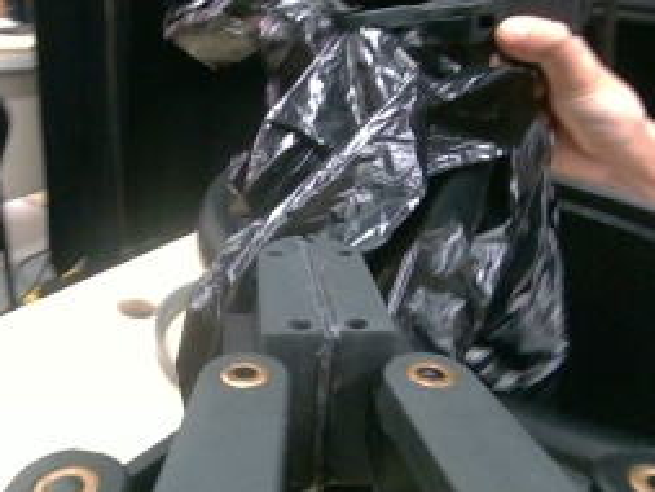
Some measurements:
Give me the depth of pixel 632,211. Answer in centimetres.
31.4 centimetres, roughly.

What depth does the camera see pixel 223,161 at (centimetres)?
159.0 centimetres or so.

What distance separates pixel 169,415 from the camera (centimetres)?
Looks like 47.0 centimetres.

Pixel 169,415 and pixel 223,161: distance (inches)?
Around 47.1 inches.

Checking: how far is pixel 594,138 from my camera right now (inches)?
Somewhere near 13.7 inches.

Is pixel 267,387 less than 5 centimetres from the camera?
nope

